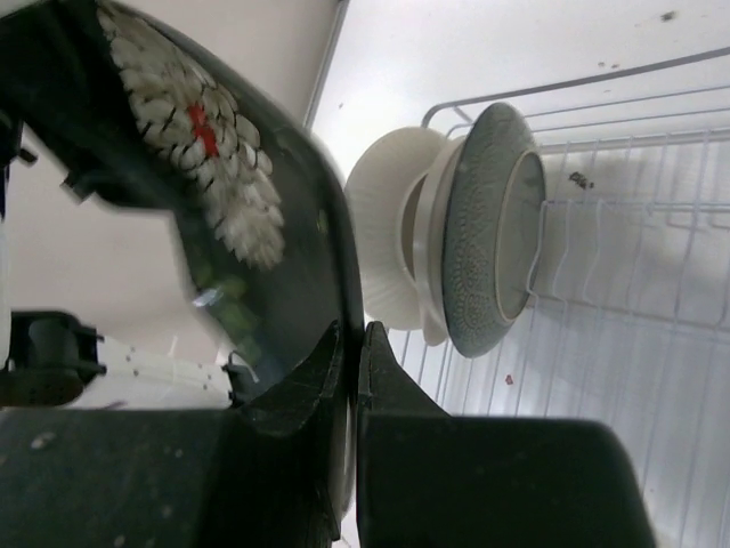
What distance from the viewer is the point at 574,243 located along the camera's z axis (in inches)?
17.89

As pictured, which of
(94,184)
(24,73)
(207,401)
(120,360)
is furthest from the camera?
(207,401)

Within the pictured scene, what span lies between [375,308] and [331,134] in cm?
48.1

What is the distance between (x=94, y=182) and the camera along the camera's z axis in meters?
0.261

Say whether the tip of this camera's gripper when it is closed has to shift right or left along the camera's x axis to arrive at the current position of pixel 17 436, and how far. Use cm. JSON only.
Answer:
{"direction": "left", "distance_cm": 2.0}

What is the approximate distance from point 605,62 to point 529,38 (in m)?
0.108

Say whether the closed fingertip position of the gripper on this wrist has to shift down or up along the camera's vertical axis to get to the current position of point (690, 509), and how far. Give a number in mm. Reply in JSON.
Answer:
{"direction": "down", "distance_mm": 171}

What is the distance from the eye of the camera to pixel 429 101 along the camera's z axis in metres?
0.636

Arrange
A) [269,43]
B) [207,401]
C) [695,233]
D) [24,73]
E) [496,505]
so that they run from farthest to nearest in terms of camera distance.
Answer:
[269,43] > [207,401] > [695,233] > [24,73] > [496,505]

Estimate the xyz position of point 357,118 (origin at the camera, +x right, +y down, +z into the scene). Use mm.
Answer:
(-30, -256, 752)

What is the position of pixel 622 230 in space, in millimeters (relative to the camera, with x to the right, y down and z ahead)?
(235, -39, 423)

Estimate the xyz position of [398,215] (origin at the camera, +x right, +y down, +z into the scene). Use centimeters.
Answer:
(2.0, -4.8, 39.2)

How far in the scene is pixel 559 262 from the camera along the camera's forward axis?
18.22 inches

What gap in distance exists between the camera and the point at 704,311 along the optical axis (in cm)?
36.6

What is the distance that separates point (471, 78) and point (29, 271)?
2.463ft

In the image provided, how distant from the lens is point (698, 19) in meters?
0.403

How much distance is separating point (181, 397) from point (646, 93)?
638mm

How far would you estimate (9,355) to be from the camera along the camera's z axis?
1.455 feet

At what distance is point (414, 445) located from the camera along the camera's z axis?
0.104ft

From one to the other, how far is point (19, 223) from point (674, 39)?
0.899 m

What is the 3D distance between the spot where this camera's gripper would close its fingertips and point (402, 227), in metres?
0.250

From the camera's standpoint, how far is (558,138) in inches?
19.07

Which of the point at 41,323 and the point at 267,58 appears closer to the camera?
the point at 41,323

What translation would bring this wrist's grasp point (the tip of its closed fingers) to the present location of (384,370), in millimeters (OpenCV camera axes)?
(8, 2, -52)

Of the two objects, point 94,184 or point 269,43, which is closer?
point 94,184

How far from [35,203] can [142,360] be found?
14.21 inches

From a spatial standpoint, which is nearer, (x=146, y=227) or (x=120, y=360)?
(x=120, y=360)
